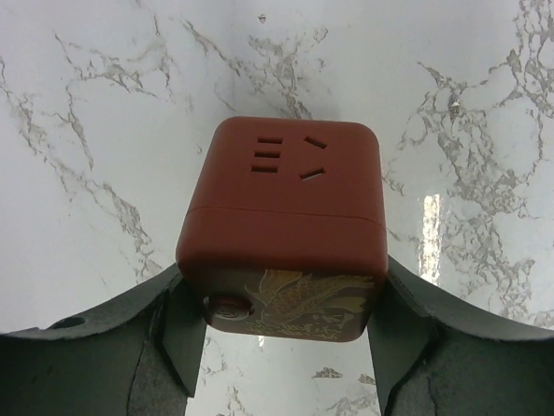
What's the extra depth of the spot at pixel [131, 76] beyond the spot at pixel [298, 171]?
around 5.2 cm
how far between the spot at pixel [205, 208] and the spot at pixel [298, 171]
around 3.0 cm
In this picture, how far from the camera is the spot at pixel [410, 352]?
around 8.6 cm
